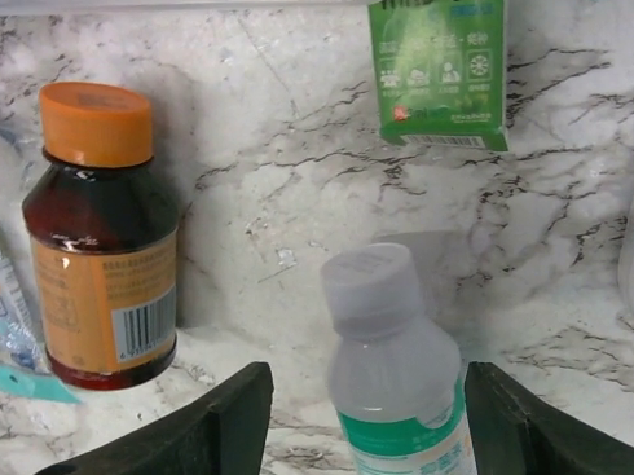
Input: To reach the orange cap at (97, 124), which way would the teal label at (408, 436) need to slide across the image, right or left?
A. right
B. left
Output: B.
Input: Would the gripper have to move left to line up with the brown bottle at (100, 219)?
A. No
B. Yes
Output: B.
Input: left or right: which way does the white bottle at (396, 374) go to reach the brown bottle at (100, 219)?
A. left
B. right
Output: A.
Input: With the orange cap at (97, 124) as the reference, is the white bottle at (396, 374) down or up on screen?
A. down
B. up
Output: A.
Input: Which way in the image, up or down, should the robot move the teal label to put it at the orange cap at (97, 124)?
A. down
B. up
Output: B.
Input: Judging by the image, which way, down or up, should the brown bottle at (100, 219) go to reach the orange cap at (97, 124)?
A. up
B. down
Output: A.
